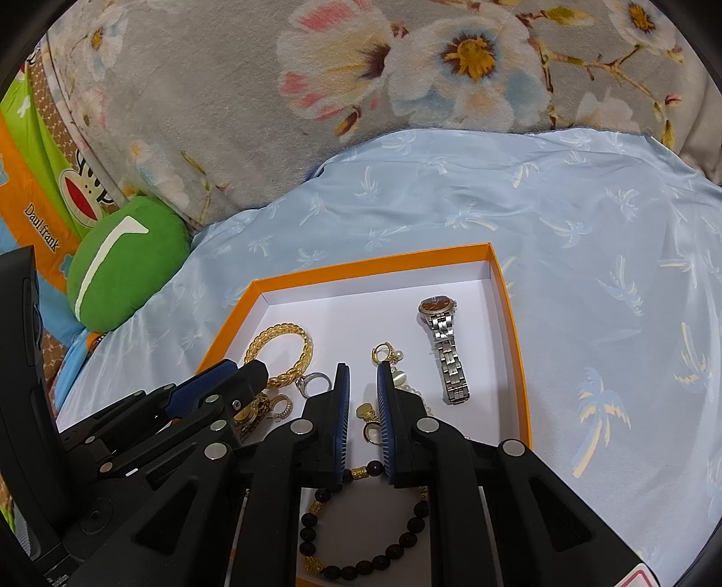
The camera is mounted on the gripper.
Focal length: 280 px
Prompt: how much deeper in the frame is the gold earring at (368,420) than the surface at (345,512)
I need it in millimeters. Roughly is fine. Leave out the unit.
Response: 36

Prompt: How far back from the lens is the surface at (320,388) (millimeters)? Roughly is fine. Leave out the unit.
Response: 174

